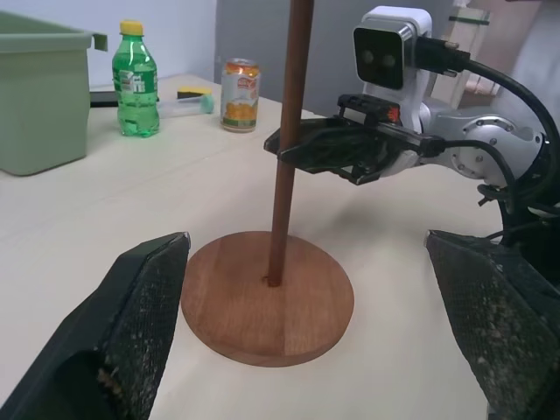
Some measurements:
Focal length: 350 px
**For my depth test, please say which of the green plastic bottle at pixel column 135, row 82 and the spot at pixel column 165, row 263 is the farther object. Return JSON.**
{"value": "green plastic bottle at pixel column 135, row 82"}

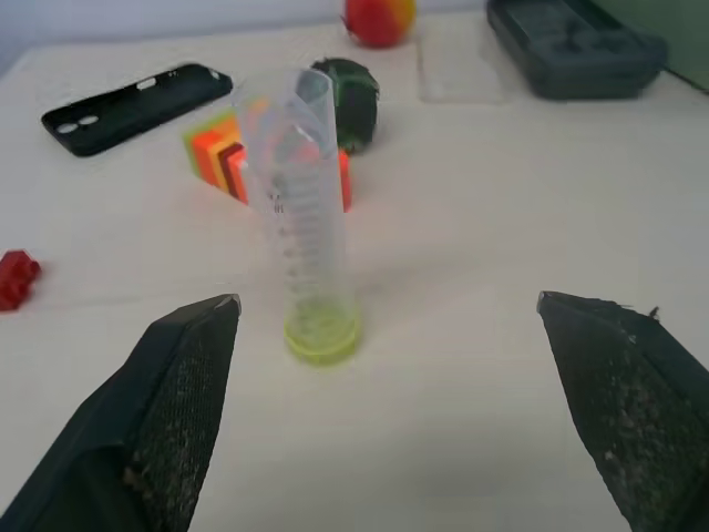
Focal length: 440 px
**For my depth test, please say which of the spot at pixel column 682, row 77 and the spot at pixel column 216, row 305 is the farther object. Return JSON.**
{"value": "spot at pixel column 682, row 77"}

